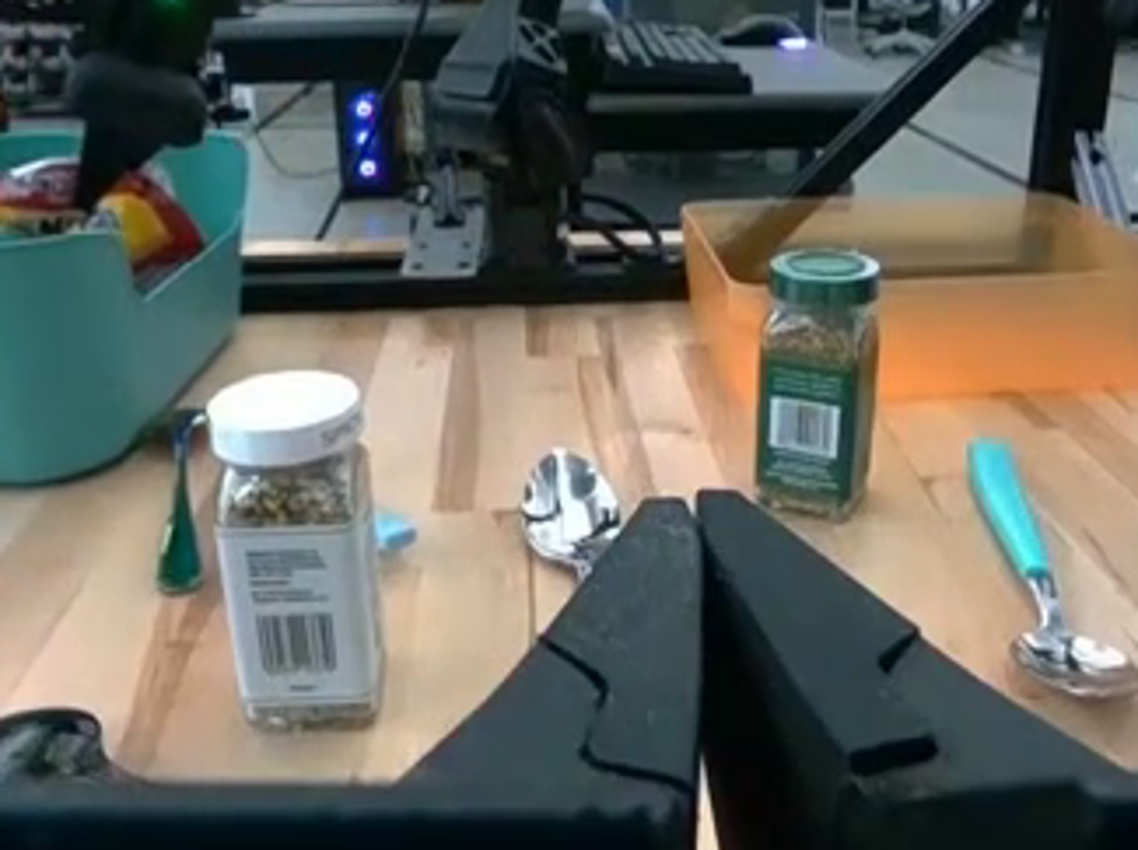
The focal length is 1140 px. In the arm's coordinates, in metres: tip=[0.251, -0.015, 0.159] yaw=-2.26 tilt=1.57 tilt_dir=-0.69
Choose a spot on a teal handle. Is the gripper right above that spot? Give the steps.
Teal handle: at (996, 477)
Going straight down, the gripper lands: below the image
Error right in the image ≈ 0.163 m
Error up in the image ≈ 0.338 m
Image right, in the arm's axes = (cos(yaw), sin(yaw)) = (cos(-2.26), sin(-2.26)) = (-0.636, -0.772)
Image up, in the arm's axes = (-sin(yaw), cos(yaw)) = (0.772, -0.636)
Move = error right * image right + error up * image up = 0.163 * (-0.636, -0.772) + 0.338 * (0.772, -0.636) = (0.157, -0.341) m
New position = tip + move = (0.251, -0.015) + (0.157, -0.341) = (0.408, -0.356) m
Length of the move = sqrt(0.157^2 + (-0.341)^2) = 0.375 m
Lined up (within 0.02 m)? 0.375 >= 0.02, so no
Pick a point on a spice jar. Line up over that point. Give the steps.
Spice jar: at (295, 529)
Going straight down, the gripper lands: below the image
Error right in the image ≈ -0.097 m
Error up in the image ≈ 0.199 m
Image right, in the arm's axes = (cos(yaw), sin(yaw)) = (cos(-2.26), sin(-2.26)) = (-0.636, -0.772)
Image up, in the arm's axes = (-sin(yaw), cos(yaw)) = (0.772, -0.636)
Move = error right * image right + error up * image up = -0.097 * (-0.636, -0.772) + 0.199 * (0.772, -0.636) = (0.215, -0.052) m
New position = tip + move = (0.251, -0.015) + (0.215, -0.052) = (0.466, -0.067) m
Length of the move = sqrt(0.215^2 + (-0.052)^2) = 0.221 m
Already lined up (within 0.02 m)? 0.221 >= 0.02, so no
